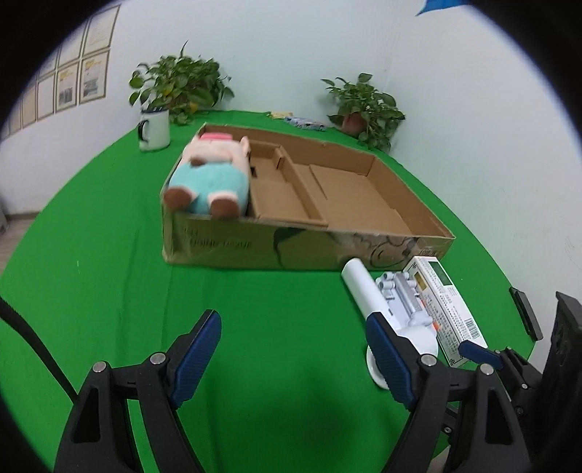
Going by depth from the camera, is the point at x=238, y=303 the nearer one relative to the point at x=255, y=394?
no
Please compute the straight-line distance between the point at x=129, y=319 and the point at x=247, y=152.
approx. 28.3 centimetres
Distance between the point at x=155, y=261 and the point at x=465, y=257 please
approx. 65.2 centimetres
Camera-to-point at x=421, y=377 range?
approx. 6.3 centimetres
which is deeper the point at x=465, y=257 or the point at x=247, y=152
the point at x=465, y=257
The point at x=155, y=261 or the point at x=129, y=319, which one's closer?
the point at x=129, y=319
